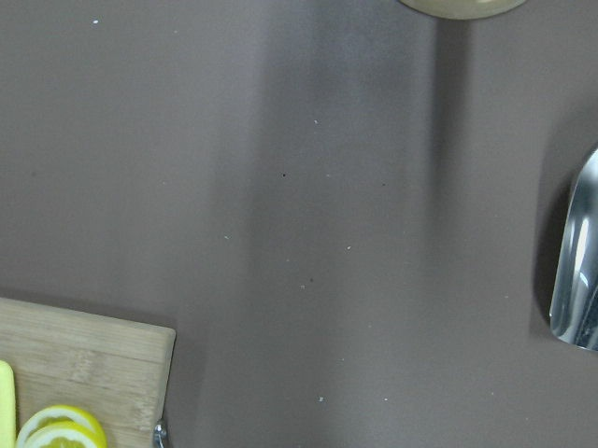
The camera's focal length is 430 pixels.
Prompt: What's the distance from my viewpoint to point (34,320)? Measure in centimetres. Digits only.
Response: 29.4

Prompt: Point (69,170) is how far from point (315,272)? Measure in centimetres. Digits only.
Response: 19.6

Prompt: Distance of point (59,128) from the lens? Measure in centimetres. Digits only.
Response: 32.2

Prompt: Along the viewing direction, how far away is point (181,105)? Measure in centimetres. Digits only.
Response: 31.7

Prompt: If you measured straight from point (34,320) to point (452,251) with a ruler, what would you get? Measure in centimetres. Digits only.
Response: 29.0

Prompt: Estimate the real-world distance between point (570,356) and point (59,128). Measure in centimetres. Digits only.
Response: 39.5

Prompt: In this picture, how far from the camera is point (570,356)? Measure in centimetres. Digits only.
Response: 28.7

